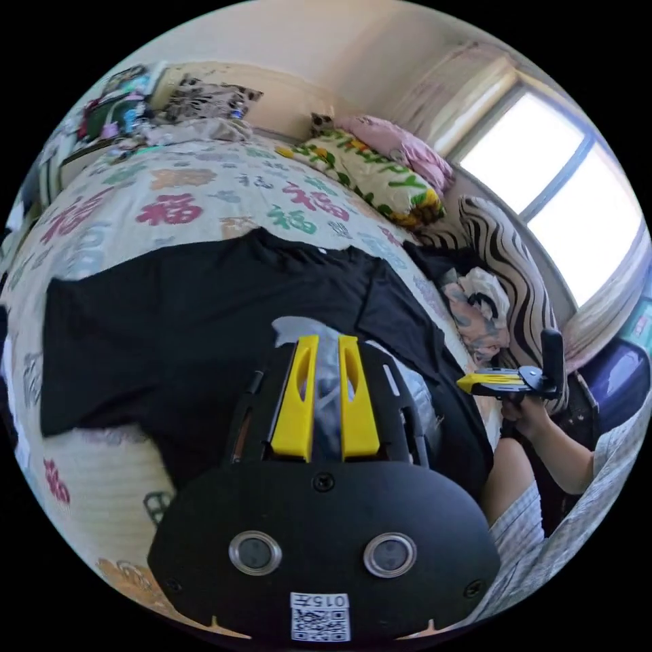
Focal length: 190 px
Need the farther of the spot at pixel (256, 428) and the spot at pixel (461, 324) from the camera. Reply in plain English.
That's the spot at pixel (461, 324).
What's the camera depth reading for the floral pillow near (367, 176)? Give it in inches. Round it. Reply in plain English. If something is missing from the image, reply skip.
The camera is 31 inches from the floral pillow near (367, 176).
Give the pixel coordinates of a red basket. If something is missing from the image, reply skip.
skip
